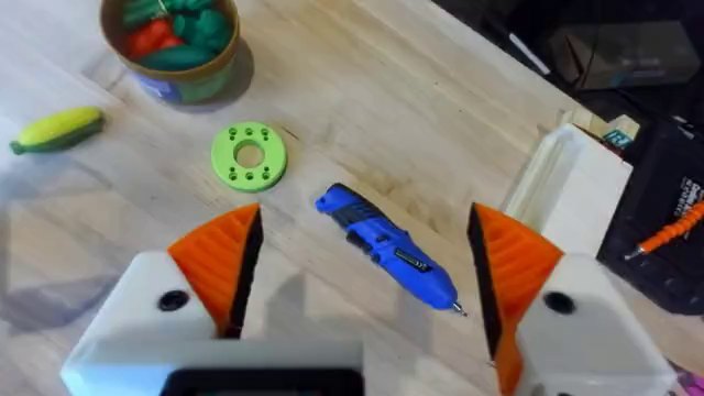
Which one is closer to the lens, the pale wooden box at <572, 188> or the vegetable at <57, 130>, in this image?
vegetable
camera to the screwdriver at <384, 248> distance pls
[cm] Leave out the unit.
47.3
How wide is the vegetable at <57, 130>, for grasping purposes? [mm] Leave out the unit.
41
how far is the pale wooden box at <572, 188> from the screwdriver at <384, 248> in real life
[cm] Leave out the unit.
26.8
